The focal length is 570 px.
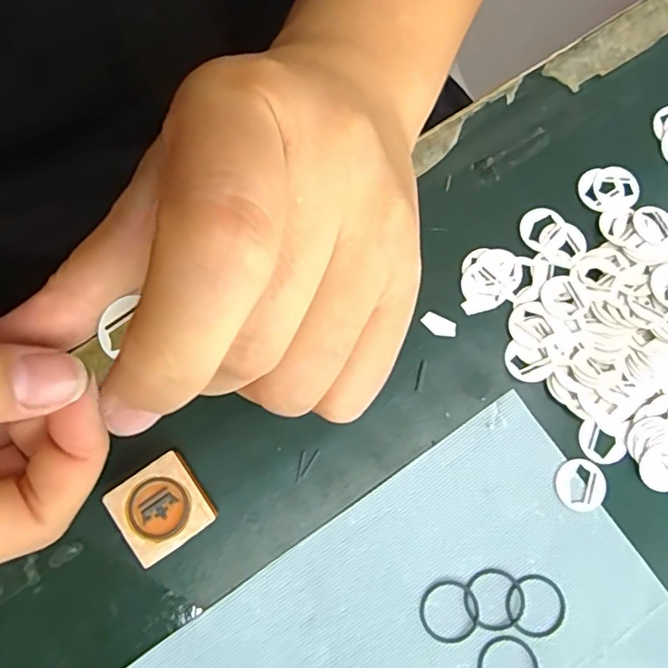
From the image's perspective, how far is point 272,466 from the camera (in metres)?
0.21

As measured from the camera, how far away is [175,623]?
0.20 m

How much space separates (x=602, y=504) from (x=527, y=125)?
15.1 cm

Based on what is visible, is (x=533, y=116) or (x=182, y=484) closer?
(x=182, y=484)

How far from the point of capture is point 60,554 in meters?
0.20

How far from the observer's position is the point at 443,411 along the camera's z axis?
21.1 centimetres

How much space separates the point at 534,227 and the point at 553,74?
68mm

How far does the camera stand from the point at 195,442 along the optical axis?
0.678 ft

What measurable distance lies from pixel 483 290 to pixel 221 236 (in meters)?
0.15

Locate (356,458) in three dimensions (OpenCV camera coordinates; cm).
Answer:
(0.8, 4.5, 20.6)

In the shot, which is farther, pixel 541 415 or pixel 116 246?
pixel 541 415

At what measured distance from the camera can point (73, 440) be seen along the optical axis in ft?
0.49

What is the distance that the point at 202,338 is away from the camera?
0.286ft

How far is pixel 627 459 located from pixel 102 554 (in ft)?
0.63

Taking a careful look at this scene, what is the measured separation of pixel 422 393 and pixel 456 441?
2.2 centimetres

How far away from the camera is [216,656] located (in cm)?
19.6

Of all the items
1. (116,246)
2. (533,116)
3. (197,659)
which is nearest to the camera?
(116,246)

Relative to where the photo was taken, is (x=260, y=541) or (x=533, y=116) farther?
(x=533, y=116)

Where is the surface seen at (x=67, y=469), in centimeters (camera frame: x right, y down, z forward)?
(-7.0, 3.6, 14.9)

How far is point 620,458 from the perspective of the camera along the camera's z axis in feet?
0.68

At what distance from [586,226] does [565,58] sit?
74 mm

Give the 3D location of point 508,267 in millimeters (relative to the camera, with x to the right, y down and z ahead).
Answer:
(68, -26, 218)

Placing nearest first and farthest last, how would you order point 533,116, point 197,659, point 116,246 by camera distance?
point 116,246 → point 197,659 → point 533,116
